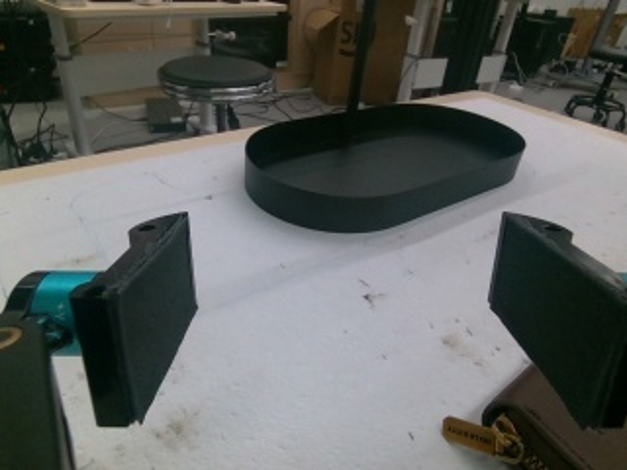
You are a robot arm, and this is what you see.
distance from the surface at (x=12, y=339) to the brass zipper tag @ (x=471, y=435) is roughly 16.6 centimeters
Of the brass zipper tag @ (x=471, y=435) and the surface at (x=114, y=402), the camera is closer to the surface at (x=114, y=402).
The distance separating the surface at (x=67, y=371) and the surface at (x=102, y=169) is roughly 22.0 centimeters.
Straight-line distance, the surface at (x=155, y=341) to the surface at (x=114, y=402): 1.3 centimeters.
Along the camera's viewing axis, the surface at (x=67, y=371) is 18.7 centimeters out.
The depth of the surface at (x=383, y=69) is 237.5 centimeters.
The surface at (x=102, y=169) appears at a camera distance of 35.9 centimeters.
